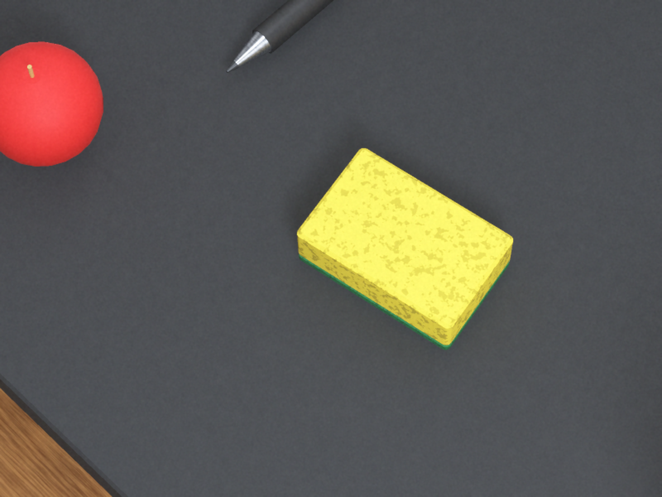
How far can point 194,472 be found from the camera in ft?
3.558

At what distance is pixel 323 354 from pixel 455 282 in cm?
8.4

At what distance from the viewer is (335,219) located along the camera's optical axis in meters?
1.108

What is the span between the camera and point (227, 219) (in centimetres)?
114.7

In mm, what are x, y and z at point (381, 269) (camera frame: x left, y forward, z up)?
(-28, 1095, -11)

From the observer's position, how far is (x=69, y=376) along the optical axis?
1108mm

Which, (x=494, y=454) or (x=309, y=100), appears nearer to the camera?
(x=494, y=454)

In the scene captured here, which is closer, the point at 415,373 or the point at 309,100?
the point at 415,373

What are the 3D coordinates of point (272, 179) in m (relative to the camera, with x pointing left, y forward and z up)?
(0.033, 1.157, 0.040)

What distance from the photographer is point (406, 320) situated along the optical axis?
3.640ft

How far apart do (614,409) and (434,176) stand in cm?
17.1

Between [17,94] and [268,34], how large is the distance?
0.515 feet

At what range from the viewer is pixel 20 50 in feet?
3.691

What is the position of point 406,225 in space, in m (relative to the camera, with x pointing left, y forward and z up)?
(-0.042, 1.106, 0.012)

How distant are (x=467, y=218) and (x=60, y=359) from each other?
9.34 inches

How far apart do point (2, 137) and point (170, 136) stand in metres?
0.102

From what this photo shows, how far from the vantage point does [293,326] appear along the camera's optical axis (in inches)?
44.05

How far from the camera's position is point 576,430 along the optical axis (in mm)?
1092

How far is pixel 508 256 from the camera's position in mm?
1115

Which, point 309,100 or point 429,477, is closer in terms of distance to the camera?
point 429,477

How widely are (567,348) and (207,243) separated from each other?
210 millimetres
